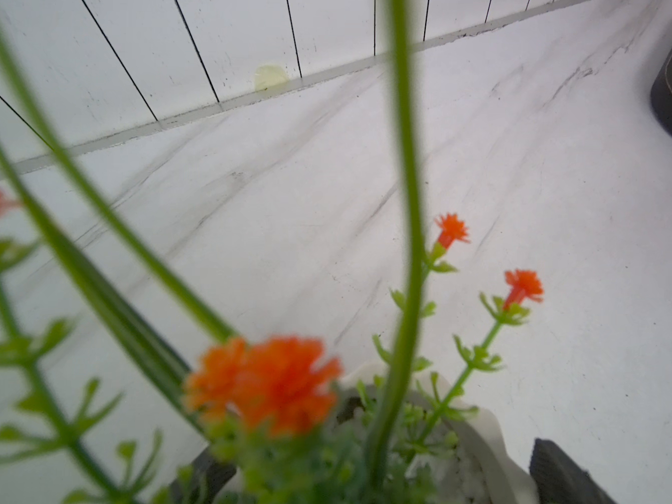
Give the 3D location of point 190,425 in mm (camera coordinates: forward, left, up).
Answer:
(166, 67, -77)

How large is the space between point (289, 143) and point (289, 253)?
0.289 ft

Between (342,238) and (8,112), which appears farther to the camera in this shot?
(8,112)

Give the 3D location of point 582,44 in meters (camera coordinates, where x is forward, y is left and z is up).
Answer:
(0.292, -0.228, 0.179)

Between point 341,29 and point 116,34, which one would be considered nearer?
point 116,34

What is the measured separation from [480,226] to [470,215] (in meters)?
0.010

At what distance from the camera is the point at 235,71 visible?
0.981ft

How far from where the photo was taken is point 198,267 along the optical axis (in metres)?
0.209

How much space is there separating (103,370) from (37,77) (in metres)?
0.200

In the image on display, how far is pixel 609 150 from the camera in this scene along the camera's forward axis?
23.1cm

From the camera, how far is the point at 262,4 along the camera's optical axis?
273mm

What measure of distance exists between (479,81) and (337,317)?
224 millimetres

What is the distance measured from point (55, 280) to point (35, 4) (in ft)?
0.515

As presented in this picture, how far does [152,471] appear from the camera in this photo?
15.7 centimetres

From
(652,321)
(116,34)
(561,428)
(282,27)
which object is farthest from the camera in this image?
(282,27)

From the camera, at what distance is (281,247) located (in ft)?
0.695

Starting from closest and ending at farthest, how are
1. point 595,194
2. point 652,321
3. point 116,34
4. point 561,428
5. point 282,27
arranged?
1. point 561,428
2. point 652,321
3. point 595,194
4. point 116,34
5. point 282,27

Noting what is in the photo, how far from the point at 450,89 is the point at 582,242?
0.505ft

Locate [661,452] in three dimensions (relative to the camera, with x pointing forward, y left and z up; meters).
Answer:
(0.139, -0.155, -0.090)

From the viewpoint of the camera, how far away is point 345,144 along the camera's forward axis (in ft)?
0.823

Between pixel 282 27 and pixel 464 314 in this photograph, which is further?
pixel 282 27

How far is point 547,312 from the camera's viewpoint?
0.581 ft

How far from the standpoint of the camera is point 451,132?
0.819 feet
